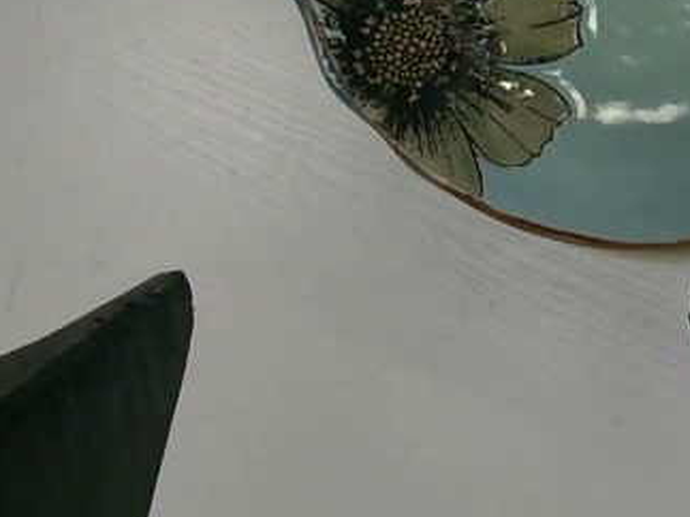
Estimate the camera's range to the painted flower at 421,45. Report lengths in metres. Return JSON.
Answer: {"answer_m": 0.255}
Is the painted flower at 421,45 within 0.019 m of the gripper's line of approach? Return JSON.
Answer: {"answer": false}
